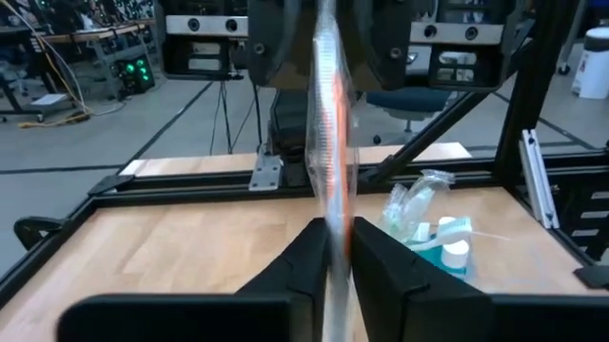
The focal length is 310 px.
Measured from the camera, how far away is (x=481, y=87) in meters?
0.173

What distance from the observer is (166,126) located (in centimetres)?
315.6

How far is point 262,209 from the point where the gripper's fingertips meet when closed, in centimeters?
42.0

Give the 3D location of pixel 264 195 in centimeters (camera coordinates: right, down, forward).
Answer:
(-7.5, 3.7, 53.8)

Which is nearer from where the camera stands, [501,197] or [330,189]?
[330,189]

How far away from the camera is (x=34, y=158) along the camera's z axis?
2731mm

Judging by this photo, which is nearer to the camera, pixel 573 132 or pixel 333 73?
pixel 333 73

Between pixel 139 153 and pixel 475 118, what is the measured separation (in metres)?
3.053

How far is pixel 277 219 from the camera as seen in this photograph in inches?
19.45

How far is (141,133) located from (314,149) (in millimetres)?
3433

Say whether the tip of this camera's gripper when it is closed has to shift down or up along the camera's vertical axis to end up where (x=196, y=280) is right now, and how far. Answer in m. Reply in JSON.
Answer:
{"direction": "down", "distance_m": 0.119}

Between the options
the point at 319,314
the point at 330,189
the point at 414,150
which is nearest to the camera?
the point at 319,314

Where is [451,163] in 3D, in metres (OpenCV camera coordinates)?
(0.267, -0.019, 0.568)

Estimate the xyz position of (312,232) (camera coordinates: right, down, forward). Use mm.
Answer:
(2, 17, 91)

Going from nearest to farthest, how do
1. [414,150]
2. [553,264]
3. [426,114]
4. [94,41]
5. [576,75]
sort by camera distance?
[553,264] < [414,150] < [426,114] < [576,75] < [94,41]

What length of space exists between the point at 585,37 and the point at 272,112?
3926 mm

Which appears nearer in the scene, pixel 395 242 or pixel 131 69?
pixel 395 242

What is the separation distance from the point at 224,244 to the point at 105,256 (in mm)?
173

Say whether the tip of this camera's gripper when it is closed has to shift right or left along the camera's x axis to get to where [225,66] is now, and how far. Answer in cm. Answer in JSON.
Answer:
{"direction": "left", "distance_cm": 5.8}

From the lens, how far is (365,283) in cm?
8.3

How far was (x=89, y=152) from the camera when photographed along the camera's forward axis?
277.0cm

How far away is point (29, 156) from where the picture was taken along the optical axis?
9.106 feet

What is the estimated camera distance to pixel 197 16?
16.6 centimetres

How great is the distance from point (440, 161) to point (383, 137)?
2.043 metres

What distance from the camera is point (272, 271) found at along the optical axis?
67mm

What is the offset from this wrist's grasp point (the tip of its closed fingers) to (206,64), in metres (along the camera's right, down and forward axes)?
(-0.069, -0.084, 0.070)

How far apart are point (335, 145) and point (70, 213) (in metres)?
0.571
